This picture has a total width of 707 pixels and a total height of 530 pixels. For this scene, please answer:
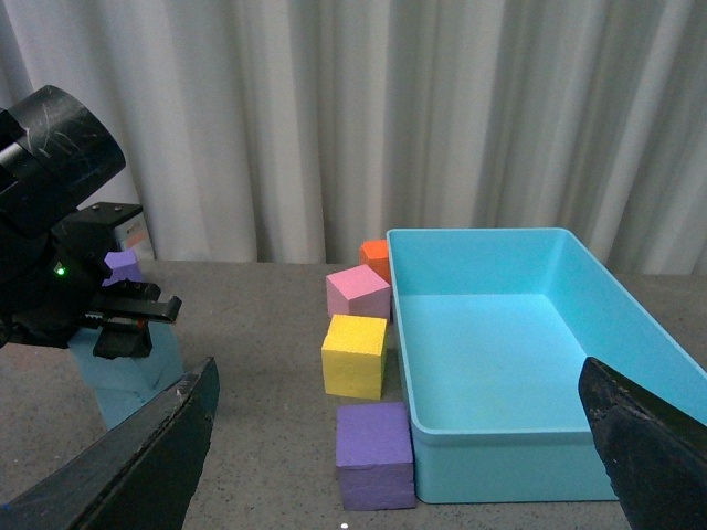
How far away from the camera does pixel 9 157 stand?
0.227m

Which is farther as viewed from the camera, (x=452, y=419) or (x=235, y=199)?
(x=235, y=199)

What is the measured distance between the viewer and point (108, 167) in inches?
10.03

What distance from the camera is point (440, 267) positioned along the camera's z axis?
613 mm

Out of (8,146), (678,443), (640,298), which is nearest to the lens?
(678,443)

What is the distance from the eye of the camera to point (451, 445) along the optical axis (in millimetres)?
312

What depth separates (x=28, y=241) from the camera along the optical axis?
249mm

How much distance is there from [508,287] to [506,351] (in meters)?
0.134

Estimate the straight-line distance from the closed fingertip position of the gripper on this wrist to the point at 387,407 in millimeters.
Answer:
291

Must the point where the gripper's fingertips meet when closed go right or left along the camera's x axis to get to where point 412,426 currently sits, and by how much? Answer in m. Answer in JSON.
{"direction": "right", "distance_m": 0.035}

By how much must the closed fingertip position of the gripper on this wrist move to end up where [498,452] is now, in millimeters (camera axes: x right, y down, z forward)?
(96, 109, 215)

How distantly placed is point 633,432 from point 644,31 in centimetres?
67.2

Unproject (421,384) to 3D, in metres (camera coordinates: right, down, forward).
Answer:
(0.073, 0.124, 0.475)

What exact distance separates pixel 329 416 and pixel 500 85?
47.6cm

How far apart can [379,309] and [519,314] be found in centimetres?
19.6

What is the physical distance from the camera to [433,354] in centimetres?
51.6

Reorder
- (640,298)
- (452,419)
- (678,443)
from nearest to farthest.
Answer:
(678,443)
(452,419)
(640,298)

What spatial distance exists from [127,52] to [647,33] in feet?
2.247

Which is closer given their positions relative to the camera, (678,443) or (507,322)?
(678,443)

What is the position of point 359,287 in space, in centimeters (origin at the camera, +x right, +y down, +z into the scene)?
(0.7, 2.0, 52.9)

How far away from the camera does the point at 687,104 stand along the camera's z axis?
60.4 cm

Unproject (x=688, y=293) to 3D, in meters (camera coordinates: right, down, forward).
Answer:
(0.486, 0.033, 0.633)

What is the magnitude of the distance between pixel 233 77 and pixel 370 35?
19.4 centimetres

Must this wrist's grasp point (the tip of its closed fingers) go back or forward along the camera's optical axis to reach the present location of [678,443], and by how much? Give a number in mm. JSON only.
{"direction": "back", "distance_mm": 28}

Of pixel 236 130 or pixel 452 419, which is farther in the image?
pixel 236 130

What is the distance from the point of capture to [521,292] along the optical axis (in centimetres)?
62.8

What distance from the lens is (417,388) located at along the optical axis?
1.543ft
